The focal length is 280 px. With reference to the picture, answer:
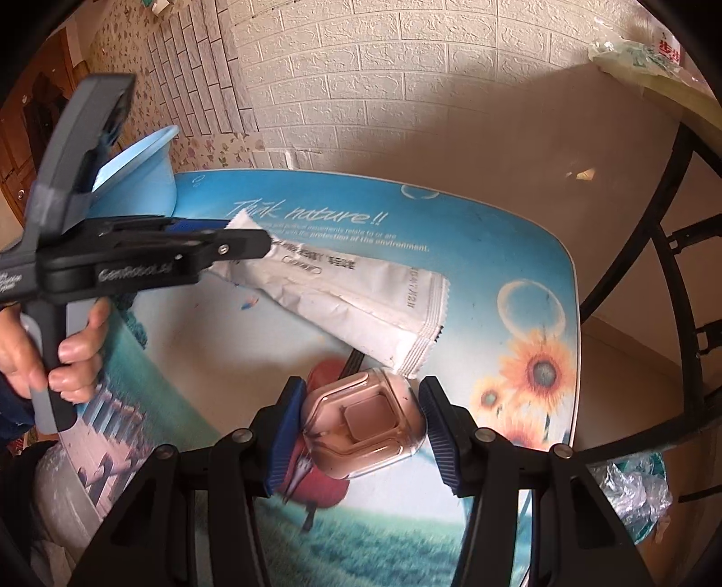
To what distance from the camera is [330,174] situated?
255mm

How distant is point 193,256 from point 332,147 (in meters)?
0.71

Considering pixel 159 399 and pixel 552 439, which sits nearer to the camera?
pixel 552 439

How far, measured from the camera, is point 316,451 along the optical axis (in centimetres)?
9.5

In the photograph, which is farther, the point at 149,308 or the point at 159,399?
the point at 149,308

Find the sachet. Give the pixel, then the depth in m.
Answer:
(361, 298), 0.138 m

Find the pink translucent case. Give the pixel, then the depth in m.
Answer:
(361,425), 0.099 m

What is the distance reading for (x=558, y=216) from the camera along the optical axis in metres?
0.50

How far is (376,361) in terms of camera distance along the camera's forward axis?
0.453 feet

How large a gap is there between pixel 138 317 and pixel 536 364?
0.28 meters

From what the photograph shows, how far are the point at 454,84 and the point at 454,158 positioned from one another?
0.601 feet

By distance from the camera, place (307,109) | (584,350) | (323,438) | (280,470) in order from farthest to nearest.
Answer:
(584,350) > (307,109) > (323,438) > (280,470)

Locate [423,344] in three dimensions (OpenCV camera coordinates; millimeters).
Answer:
(29, 16, 126)

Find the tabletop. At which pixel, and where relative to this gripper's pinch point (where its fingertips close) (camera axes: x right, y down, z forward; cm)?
(451, 253), offset (6.0, -7.5, 4.9)

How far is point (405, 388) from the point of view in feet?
0.35

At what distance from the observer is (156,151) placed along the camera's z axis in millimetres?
155

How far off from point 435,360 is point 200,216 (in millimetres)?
262

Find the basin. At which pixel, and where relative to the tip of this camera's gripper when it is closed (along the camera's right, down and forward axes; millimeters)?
(144, 181), offset (-190, -149, 36)

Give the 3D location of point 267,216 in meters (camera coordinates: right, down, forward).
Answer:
(-0.082, -0.081, 0.221)

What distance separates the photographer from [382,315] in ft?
0.43

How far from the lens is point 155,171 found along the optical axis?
17.6cm
